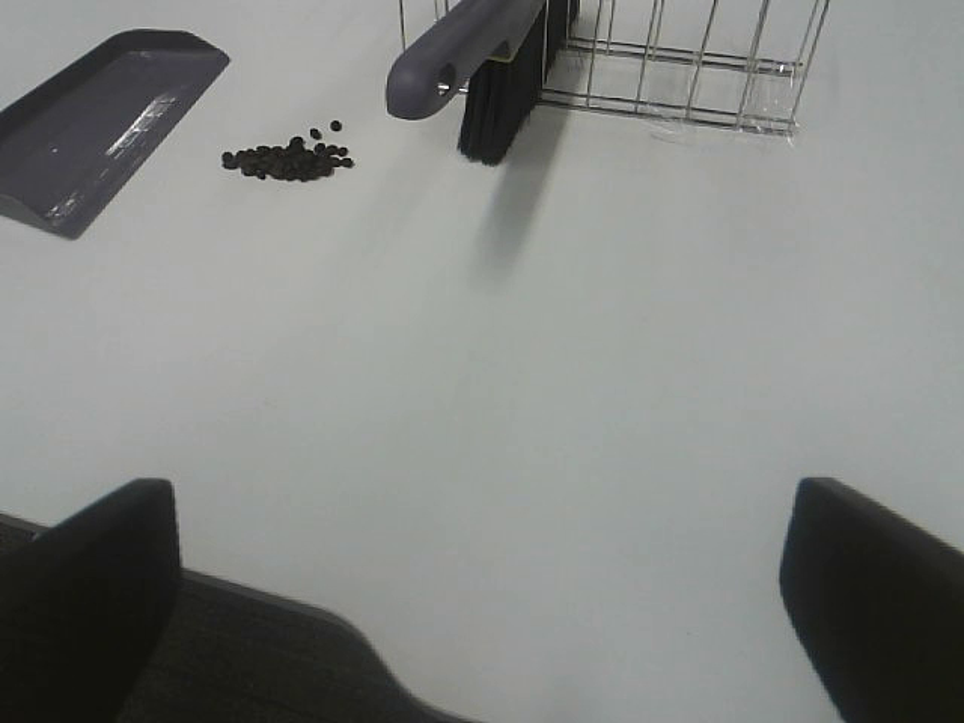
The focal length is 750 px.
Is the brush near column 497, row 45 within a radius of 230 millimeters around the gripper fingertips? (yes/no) No
